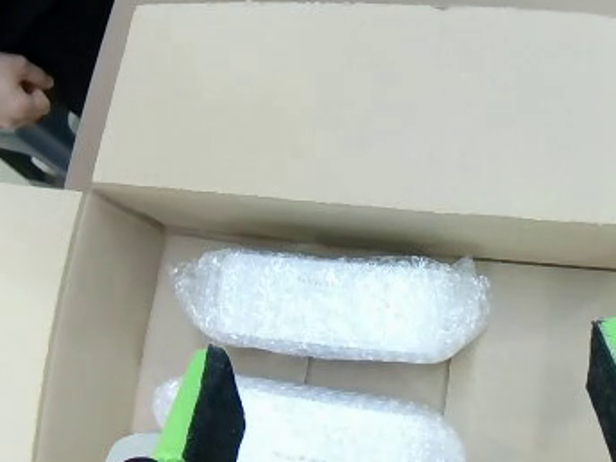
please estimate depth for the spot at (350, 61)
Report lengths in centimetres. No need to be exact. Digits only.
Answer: 35
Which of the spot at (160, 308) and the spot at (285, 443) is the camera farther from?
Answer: spot at (160, 308)
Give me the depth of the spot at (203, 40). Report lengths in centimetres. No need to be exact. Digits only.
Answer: 38
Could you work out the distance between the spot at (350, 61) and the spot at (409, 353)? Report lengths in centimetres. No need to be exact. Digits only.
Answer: 16
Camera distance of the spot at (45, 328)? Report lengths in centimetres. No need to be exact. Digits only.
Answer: 37
